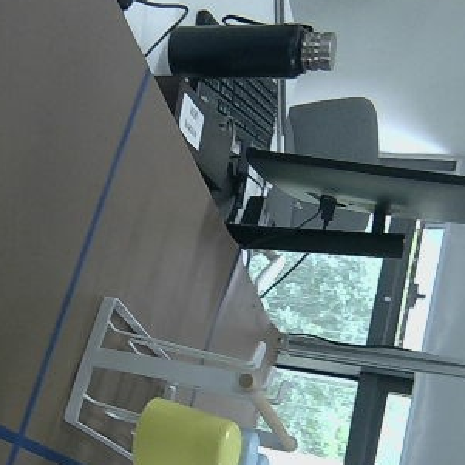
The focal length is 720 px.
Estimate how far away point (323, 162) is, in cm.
93.4
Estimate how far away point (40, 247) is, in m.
0.60
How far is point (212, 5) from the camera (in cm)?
114.0
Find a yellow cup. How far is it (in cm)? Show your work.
Position in the image: (184, 445)
Edge pixels: (134, 434), (239, 450)
Span in the image = sqrt((239 - 134)^2 + (450 - 434)^2) = 106 px
Physical span ≈ 9.6 cm
Depth = focal length * physical span / span in the image = 720 * 9.6 / 106 = 65.2 cm
